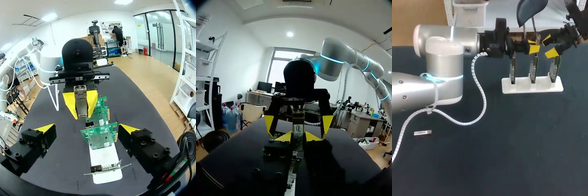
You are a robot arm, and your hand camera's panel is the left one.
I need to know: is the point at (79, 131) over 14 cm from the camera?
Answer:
Yes.
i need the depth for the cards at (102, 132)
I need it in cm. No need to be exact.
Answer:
Approx. 15 cm.
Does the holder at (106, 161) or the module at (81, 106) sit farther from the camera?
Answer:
The holder.
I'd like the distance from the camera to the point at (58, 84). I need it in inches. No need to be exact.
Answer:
Approx. 24 in.
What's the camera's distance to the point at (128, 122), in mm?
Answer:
Approx. 295 mm.
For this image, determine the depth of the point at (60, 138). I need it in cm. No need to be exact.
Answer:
Approx. 28 cm.
